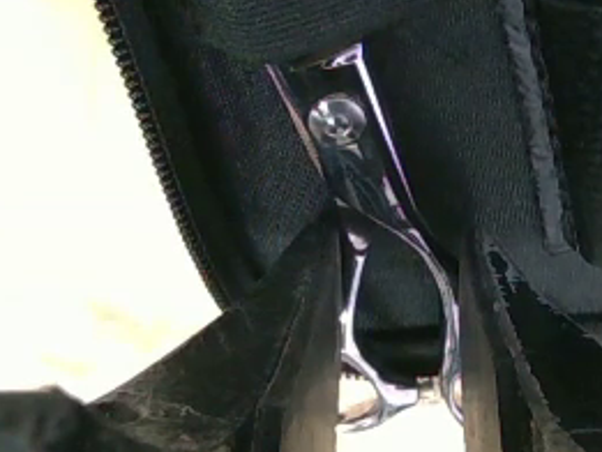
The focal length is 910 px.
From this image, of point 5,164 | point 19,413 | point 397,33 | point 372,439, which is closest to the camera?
point 19,413

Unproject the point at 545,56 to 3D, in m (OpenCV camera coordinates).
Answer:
(0.034, -0.024, 0.123)

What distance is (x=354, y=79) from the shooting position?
127 mm

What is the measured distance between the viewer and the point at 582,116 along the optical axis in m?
0.127

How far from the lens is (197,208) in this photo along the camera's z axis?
0.475 feet

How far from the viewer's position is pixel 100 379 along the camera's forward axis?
22.2 cm

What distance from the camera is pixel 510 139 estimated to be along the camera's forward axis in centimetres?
13.5

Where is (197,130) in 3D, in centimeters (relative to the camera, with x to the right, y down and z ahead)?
(-1.5, -1.5, 14.0)

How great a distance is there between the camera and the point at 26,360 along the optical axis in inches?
8.68

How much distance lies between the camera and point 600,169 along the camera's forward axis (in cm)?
13.3

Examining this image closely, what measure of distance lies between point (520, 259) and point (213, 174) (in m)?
0.053

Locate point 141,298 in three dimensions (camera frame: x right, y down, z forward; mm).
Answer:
(-33, 15, 198)

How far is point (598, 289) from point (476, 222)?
29 mm

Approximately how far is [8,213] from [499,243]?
9.6cm

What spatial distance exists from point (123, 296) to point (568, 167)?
102 millimetres

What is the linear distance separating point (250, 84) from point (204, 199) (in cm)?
2.2

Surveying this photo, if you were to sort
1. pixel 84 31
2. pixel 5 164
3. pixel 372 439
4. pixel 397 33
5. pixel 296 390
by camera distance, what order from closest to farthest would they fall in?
pixel 296 390 → pixel 397 33 → pixel 84 31 → pixel 5 164 → pixel 372 439

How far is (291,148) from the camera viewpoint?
0.459ft

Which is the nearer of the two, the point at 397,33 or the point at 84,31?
the point at 397,33

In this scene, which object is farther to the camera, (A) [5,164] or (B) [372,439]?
(B) [372,439]

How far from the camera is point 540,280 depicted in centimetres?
15.6

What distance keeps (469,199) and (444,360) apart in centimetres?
3.4

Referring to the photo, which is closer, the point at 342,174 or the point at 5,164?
the point at 342,174
